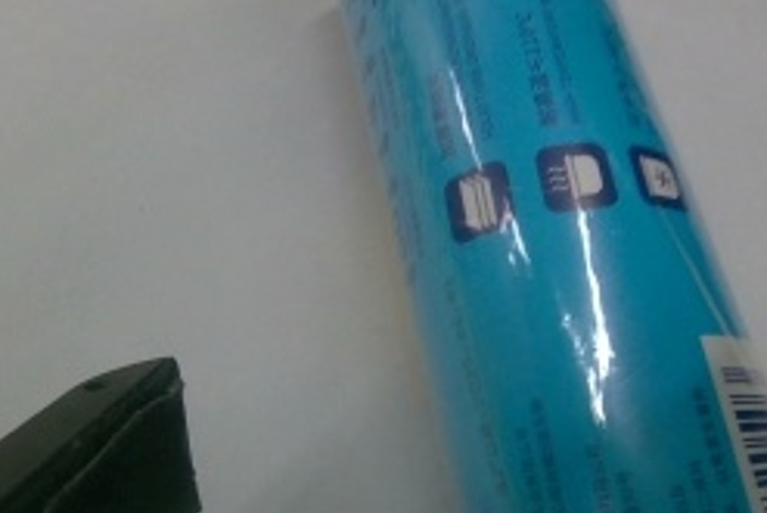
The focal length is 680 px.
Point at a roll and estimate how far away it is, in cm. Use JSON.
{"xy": [566, 321], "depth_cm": 10.3}
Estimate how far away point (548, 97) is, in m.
0.113
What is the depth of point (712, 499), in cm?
9.5
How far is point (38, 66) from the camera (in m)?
0.163
